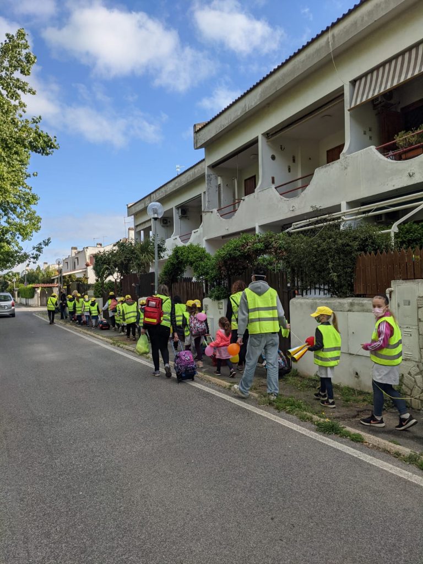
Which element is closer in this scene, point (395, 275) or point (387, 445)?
point (387, 445)

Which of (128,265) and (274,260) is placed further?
(128,265)

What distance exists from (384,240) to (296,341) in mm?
2540

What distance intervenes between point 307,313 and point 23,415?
5078 millimetres

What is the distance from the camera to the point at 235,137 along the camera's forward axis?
17172 mm

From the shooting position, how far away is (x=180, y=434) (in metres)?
4.78

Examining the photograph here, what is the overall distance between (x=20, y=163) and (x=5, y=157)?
1986mm

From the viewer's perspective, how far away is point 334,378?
23.5 feet

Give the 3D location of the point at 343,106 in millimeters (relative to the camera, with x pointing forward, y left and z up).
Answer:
(13266, -4248, 5626)

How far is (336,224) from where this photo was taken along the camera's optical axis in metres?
7.88

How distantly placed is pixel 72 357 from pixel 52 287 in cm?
4655

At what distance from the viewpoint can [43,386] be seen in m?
7.35

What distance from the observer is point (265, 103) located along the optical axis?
15.0 meters

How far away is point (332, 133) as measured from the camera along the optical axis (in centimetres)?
1546

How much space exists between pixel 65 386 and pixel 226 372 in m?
3.08

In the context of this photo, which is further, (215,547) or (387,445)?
(387,445)

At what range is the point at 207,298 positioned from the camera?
40.1ft

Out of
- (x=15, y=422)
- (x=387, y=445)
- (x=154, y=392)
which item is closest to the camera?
(x=387, y=445)

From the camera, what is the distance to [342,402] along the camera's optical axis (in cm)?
613

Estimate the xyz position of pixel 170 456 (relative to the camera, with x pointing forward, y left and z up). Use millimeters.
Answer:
(4156, 412, -1757)

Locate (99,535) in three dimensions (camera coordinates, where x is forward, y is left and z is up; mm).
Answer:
(2863, 776, -1752)

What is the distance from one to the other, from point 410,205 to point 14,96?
55.7ft

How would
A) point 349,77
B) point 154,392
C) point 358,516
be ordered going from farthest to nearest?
point 349,77 → point 154,392 → point 358,516
